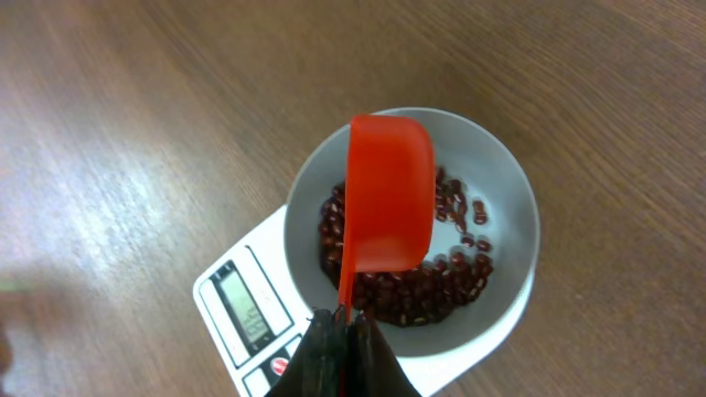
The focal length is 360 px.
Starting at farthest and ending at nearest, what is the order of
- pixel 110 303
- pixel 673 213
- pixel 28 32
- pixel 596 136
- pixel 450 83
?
pixel 28 32 → pixel 110 303 → pixel 450 83 → pixel 596 136 → pixel 673 213

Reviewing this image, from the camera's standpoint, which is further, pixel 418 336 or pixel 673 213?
pixel 673 213

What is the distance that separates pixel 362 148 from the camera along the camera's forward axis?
0.402 feet

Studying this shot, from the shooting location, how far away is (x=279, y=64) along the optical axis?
32.3 centimetres

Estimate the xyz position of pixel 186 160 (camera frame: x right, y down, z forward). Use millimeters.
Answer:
(-147, -34, 322)

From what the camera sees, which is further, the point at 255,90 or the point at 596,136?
the point at 255,90

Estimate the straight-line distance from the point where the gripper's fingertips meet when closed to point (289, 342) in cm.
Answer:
15.6

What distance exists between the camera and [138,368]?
28.1 cm

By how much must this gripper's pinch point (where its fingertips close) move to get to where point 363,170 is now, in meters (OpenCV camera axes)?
(0.005, -0.044, 0.026)

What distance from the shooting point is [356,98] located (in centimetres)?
29.3

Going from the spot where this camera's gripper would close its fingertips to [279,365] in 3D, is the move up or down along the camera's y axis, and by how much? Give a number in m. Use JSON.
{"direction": "down", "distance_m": 0.075}

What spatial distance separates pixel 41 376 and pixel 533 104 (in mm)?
454

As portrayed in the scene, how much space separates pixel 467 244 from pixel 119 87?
379 millimetres

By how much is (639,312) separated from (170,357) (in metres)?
0.321

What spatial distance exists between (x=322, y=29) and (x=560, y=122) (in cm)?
21.2

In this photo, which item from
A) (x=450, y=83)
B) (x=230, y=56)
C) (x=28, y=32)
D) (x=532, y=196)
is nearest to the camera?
(x=532, y=196)

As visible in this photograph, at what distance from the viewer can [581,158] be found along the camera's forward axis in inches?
9.29

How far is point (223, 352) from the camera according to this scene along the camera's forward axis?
25.0 cm

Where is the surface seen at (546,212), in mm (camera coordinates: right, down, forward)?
(129, 9, 233)

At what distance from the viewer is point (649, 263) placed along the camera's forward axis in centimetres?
21.1

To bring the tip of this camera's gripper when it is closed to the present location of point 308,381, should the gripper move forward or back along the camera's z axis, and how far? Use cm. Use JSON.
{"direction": "back", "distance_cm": 3.4}

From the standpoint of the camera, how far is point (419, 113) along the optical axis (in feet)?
0.596

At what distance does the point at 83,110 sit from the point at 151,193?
14.7cm

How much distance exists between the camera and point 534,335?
8.51 inches

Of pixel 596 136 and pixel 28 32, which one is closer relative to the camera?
pixel 596 136

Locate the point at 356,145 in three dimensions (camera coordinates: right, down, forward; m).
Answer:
(0.002, -0.018, 0.123)

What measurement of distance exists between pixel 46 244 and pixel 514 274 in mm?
408
